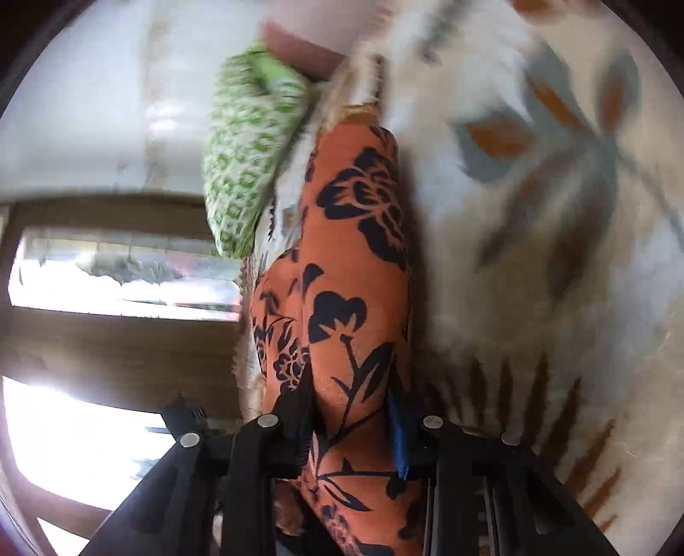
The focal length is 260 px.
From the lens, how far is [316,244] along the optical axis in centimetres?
11.6

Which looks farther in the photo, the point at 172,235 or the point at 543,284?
the point at 172,235

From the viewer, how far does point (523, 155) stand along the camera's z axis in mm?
99

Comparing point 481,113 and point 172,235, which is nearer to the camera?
point 481,113

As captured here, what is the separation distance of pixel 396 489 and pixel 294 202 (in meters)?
0.416

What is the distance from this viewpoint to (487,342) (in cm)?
11.5

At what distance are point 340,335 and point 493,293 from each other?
0.078 metres

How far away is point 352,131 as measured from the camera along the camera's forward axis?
13.1 cm

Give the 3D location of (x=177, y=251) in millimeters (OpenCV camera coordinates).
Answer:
(-739, -216, 970)

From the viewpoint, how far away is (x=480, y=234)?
125 millimetres

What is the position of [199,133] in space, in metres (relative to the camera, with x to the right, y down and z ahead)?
(-0.586, -0.666, 0.771)

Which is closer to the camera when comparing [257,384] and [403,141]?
[403,141]

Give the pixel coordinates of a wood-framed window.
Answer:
[107, 278]

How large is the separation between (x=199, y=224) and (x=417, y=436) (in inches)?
49.18

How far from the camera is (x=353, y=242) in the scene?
112mm

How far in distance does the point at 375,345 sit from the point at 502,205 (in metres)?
0.097

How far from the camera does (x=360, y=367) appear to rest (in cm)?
10.1

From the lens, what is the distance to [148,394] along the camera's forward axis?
2.564 ft
